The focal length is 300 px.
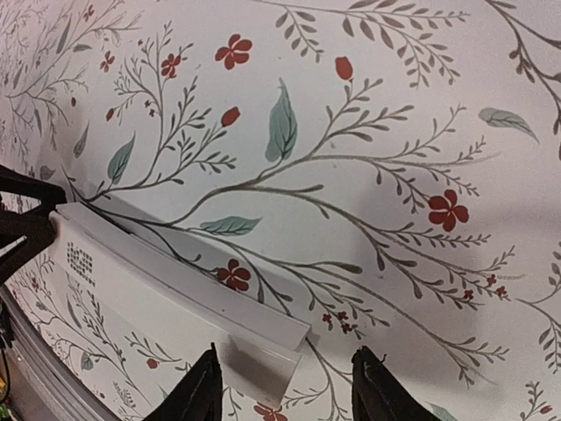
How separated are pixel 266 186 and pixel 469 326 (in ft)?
0.312

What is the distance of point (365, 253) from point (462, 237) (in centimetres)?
3.6

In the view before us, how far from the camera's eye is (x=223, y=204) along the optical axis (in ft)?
0.401

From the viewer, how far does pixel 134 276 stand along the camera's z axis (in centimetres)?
11.0

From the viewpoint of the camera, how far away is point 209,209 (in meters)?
0.125

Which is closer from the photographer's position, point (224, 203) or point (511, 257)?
point (511, 257)

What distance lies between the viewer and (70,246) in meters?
0.126

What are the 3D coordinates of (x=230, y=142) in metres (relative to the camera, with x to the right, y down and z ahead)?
(-0.021, -0.027, 0.118)

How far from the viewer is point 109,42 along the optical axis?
0.144 metres

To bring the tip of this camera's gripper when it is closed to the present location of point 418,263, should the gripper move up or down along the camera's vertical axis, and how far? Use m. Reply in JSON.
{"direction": "up", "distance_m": 0.033}

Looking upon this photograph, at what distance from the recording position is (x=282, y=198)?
112mm

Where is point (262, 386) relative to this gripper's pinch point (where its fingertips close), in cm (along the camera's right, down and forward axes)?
(-0.8, 1.1, 0.1)

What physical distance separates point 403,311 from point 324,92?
85 mm

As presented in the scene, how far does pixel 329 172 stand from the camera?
4.14 inches

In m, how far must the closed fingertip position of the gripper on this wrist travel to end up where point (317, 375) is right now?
0.032

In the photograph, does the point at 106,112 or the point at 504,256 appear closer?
the point at 504,256

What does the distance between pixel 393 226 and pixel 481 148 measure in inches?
1.65

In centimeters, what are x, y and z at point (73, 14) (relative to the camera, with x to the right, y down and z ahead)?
(-16.5, -15.3, 16.1)

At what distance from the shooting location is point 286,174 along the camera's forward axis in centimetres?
11.1

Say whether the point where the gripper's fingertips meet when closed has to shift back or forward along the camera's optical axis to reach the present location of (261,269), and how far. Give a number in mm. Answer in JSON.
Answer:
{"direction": "forward", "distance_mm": 25}

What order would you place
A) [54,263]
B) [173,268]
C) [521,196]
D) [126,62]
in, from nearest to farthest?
[521,196] < [173,268] < [126,62] < [54,263]

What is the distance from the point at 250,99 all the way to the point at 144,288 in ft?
0.285

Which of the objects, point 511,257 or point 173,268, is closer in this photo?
point 511,257

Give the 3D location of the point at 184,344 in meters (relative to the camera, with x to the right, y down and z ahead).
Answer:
(-0.038, 0.052, 0.104)

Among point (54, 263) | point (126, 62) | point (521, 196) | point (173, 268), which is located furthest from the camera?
point (54, 263)

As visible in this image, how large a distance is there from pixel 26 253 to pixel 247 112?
139mm

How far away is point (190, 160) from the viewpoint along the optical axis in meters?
0.126
